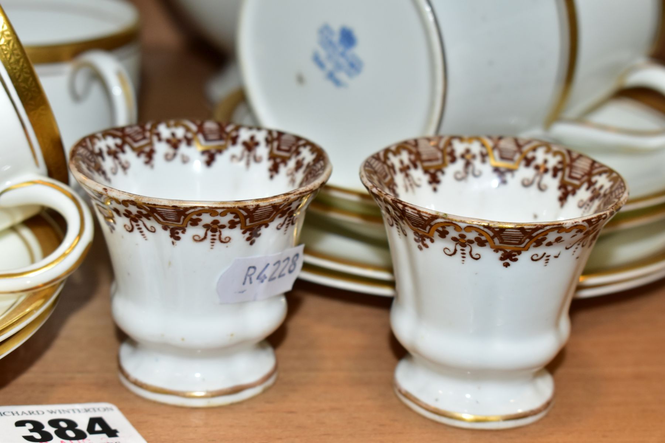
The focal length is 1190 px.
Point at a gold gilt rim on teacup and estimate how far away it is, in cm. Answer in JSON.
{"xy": [481, 220], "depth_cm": 23.5}
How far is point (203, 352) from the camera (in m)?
0.262
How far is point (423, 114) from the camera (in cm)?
29.4
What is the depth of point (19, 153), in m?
0.260
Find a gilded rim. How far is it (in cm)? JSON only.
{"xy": [175, 202], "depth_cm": 23.7}
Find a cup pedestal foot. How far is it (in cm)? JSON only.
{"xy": [474, 396], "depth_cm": 26.0}
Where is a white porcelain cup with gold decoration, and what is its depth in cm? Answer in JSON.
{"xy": [486, 267], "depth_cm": 24.2}
